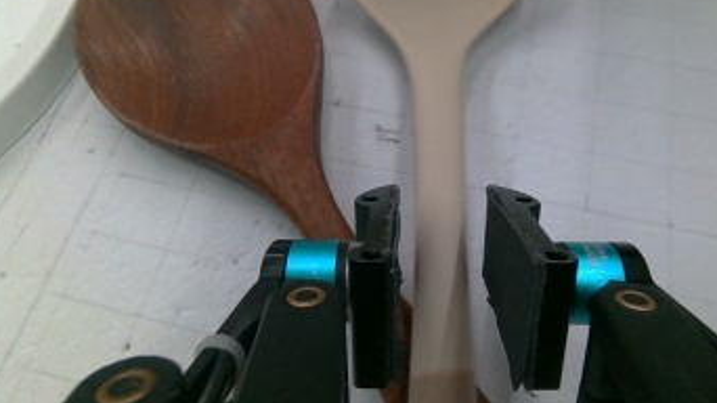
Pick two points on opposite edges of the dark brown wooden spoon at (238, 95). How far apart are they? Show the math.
Real size ~ 6.0 cm
Edges: (115, 115), (319, 83)
Apparent size = sqrt((319 - 115)**2 + (115 - 83)**2) = 206 px
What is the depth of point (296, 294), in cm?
6.9
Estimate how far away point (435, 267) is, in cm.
9.6
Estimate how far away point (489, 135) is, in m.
0.145
